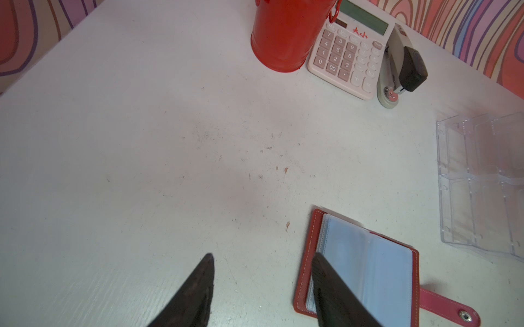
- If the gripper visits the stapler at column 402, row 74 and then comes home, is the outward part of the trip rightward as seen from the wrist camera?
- yes
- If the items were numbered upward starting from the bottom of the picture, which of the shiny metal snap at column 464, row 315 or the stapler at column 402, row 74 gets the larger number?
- the stapler
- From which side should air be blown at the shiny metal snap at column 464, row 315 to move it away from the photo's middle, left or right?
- left
